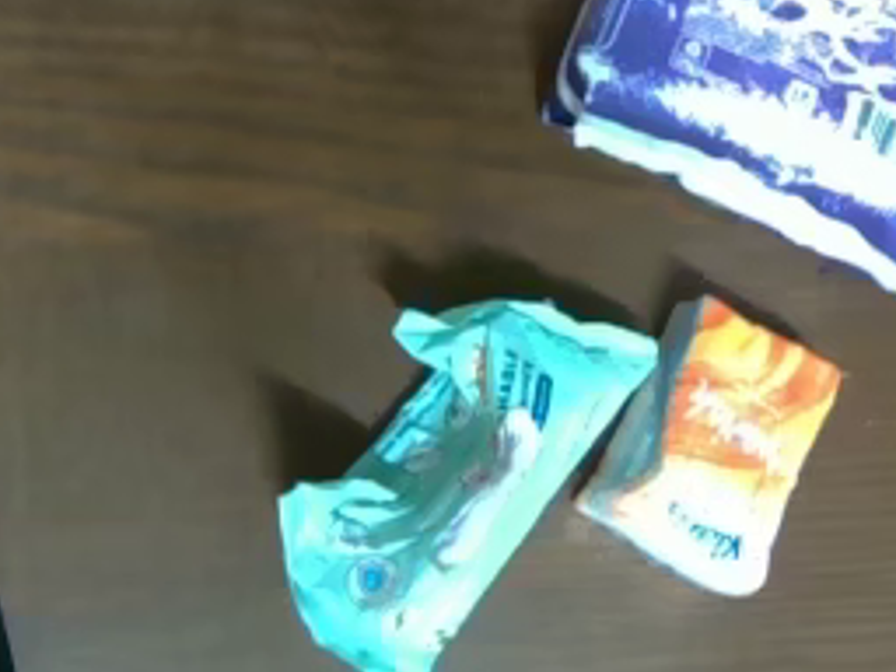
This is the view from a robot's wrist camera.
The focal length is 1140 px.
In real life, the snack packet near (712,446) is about three inches long.
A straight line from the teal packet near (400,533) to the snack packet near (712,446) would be four inches long.
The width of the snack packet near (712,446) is two inches.
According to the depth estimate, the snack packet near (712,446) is thirteen inches from the camera.
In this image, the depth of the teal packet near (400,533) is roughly twelve inches.
